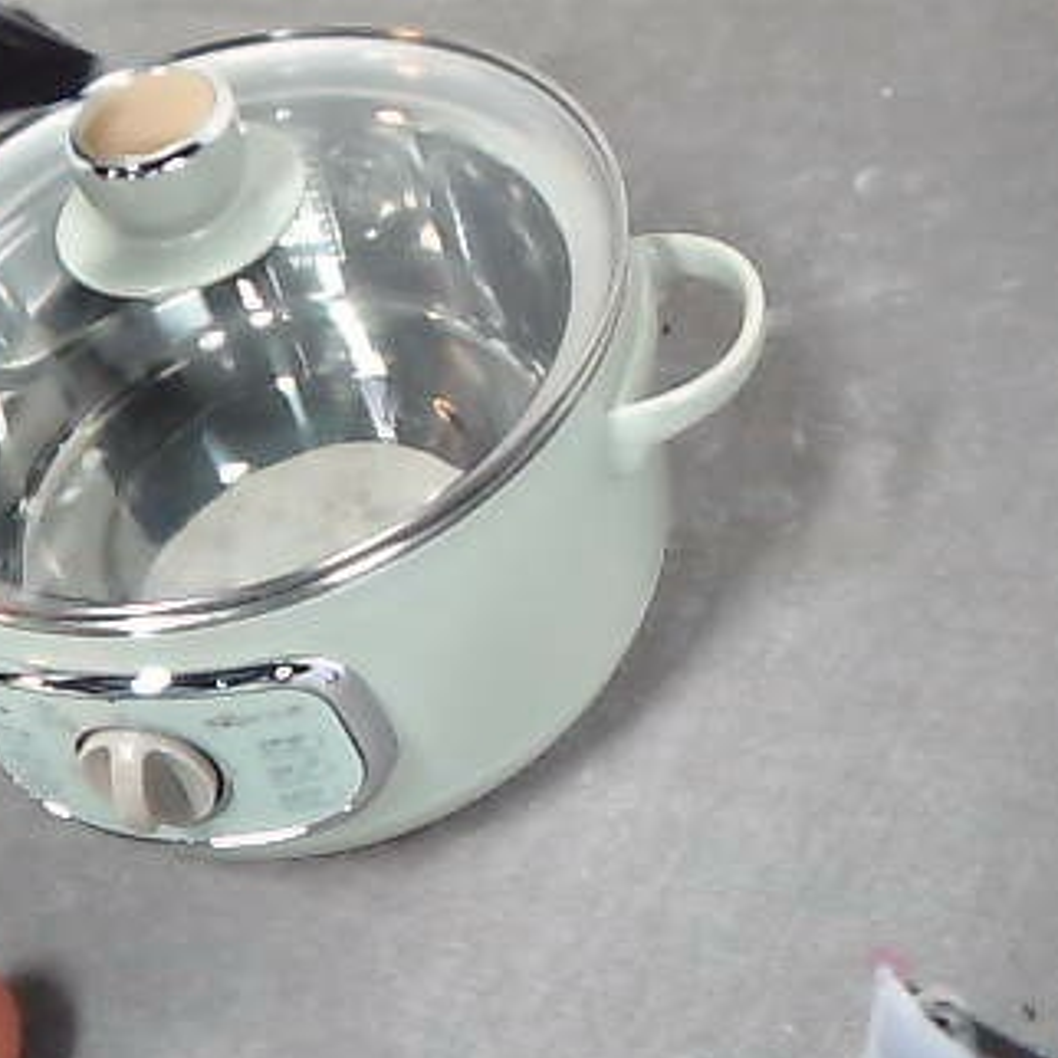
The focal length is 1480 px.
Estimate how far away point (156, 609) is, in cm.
36.4
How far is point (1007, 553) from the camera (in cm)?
47.9
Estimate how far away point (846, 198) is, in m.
0.587
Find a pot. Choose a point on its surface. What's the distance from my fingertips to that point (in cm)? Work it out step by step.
Where the fingertips would meet: pixel (396, 1014), depth ≈ 13.4 cm
Pot: pixel (244, 422), depth ≈ 54.7 cm
Forward = object depth - fingertip depth = 54.7 - 13.4 = 41.3 cm
Right of the fingertips ≈ -5.6 cm
Down from the fingertips ≈ -13.9 cm
Straight-line distance = √(forward² + right² + down²) = √(41.3² + (-5.6)² + (-13.9)²) = 43.9 cm
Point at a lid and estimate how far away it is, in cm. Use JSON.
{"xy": [215, 254], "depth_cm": 38.5}
